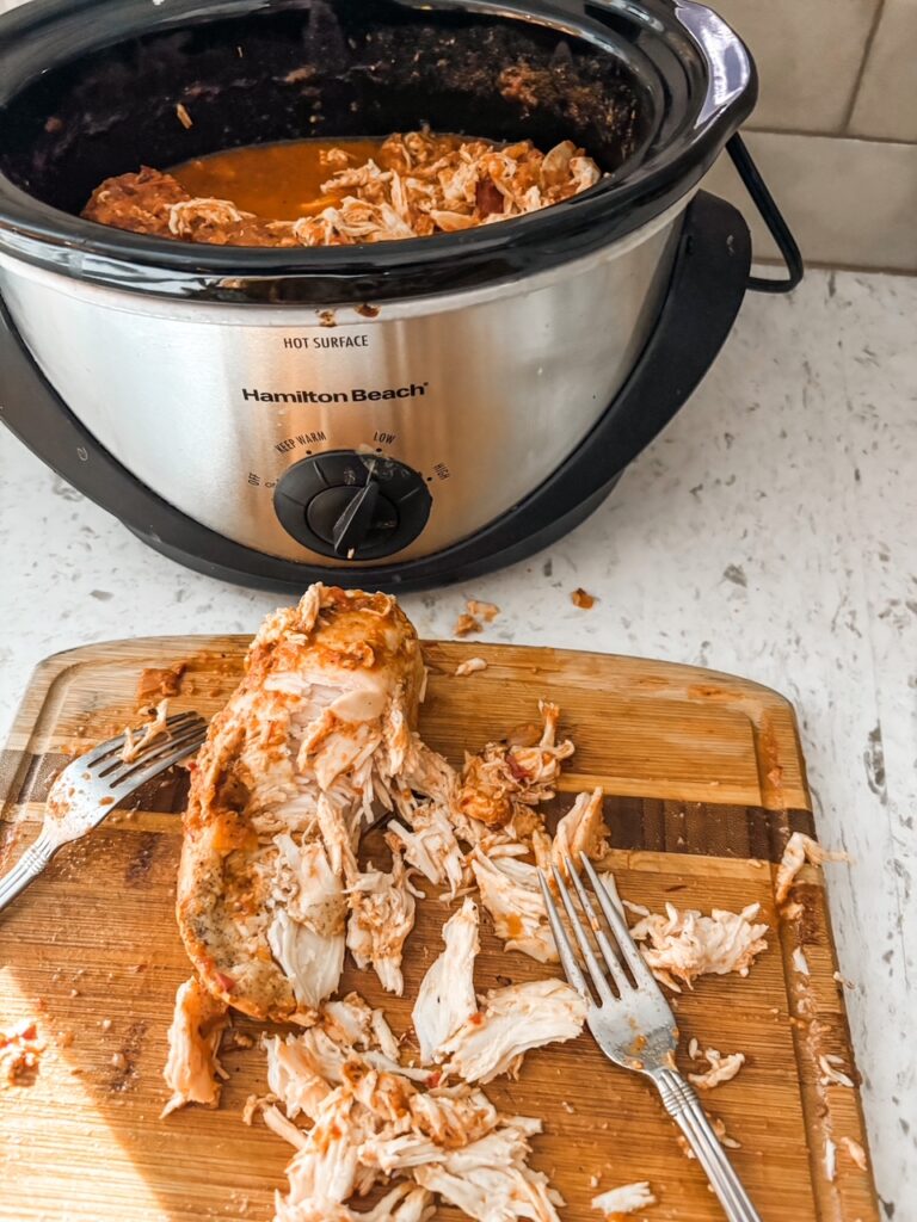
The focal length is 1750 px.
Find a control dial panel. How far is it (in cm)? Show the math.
Location: (352, 505)
Opposite edges: (274, 499), (429, 510)
Apparent size = √((429 − 274)² + (510 − 499)²) = 155 px
Physical size ≈ 5.4 cm
Distance = focal length × physical size / apparent size = 1750 × 5.4 / 155 = 61.0 cm
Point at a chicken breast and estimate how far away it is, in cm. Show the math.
Location: (306, 806)
Opposite edges: (254, 1014), (357, 593)
Apparent size = √((357 − 254)² + (1014 − 593)²) = 433 px
Physical size ≈ 14.6 cm
Distance = focal length × physical size / apparent size = 1750 × 14.6 / 433 = 59.0 cm
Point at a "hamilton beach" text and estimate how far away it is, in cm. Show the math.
Location: (336, 395)
Opposite edges: (242, 397), (425, 393)
Apparent size = √((425 − 242)² + (397 − 393)²) = 183 px
Physical size ≈ 6.0 cm
Distance = focal length × physical size / apparent size = 1750 × 6.0 / 183 = 57.4 cm
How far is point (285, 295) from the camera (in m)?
0.532
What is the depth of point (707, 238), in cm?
63.5
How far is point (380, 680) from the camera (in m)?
0.599
